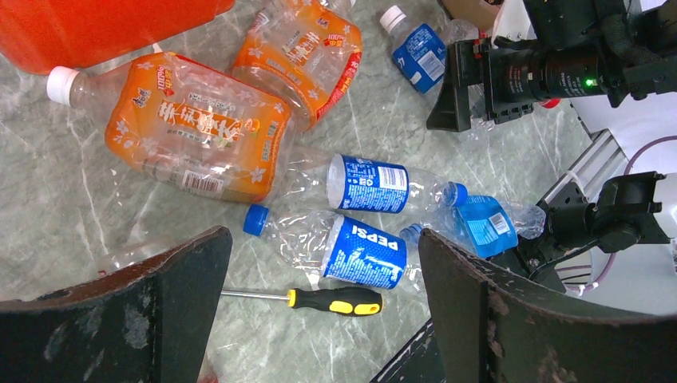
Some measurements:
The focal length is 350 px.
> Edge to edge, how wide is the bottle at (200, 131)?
106 mm
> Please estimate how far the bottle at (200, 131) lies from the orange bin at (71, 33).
131 mm
